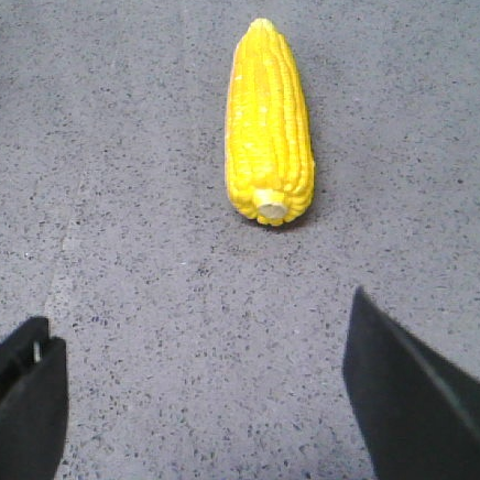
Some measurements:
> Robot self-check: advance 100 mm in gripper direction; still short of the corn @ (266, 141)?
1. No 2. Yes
2
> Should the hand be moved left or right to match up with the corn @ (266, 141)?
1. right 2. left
1
